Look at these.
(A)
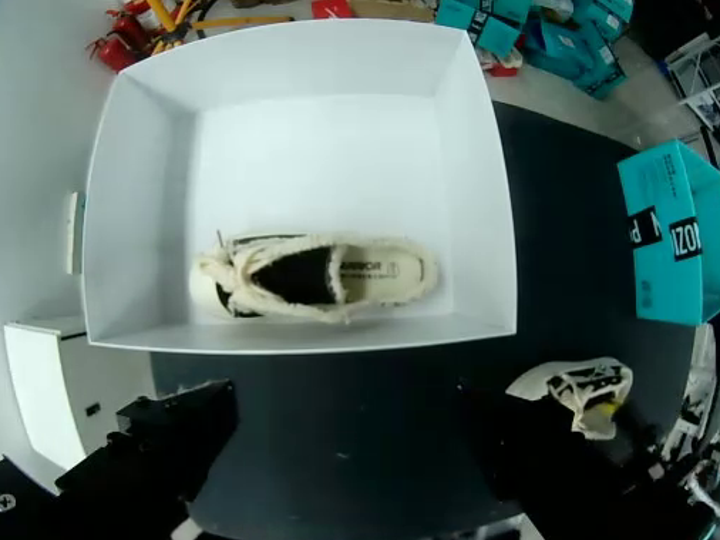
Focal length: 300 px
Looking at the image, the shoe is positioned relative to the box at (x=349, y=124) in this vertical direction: down.
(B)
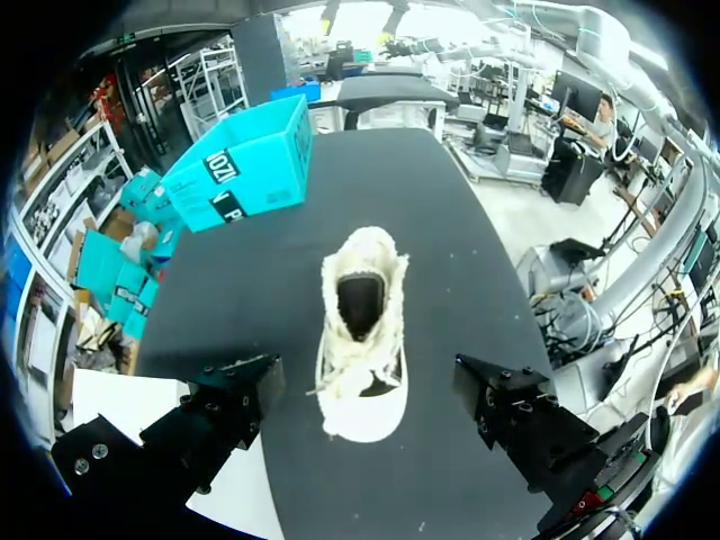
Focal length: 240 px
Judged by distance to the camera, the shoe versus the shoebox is closer.
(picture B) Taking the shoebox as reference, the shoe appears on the right side in the photo.
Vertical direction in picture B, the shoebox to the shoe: down.
